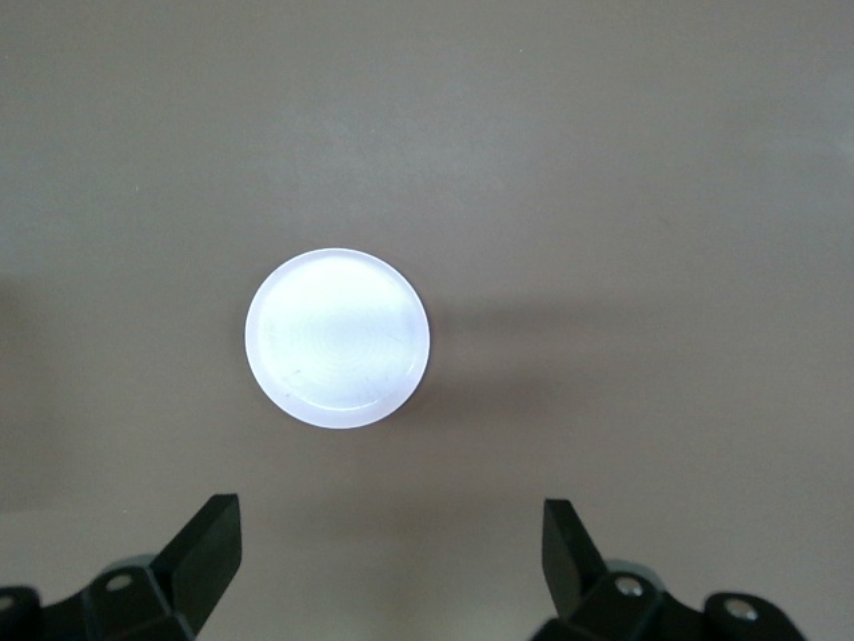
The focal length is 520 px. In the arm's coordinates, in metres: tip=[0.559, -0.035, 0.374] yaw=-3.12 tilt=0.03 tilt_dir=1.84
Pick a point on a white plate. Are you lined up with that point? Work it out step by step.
White plate: pixel (339, 339)
Where the gripper would land: (413, 329)
Offset right in the picture ≈ -0.075 m
Offset up in the picture ≈ -0.011 m
Picture right, in the arm's axes = (cos(yaw), sin(yaw)) = (cos(-3.12), sin(-3.12)) = (-1.000, -0.022)
Picture up, in the arm's axes = (-sin(yaw), cos(yaw)) = (0.022, -1.000)
Move = offset right * picture right + offset up * picture up = -0.075 * (-1.000, -0.022) + (-0.011) * (0.022, -1.000) = (0.075, 0.013) m
Target = tip + move = (0.559, -0.035) + (0.075, 0.013) = (0.634, -0.022) m
Distance to move = sqrt(0.075^2 + 0.013^2) = 0.076 m
Lined up (within 0.02 m)? 0.076 >= 0.02, so no
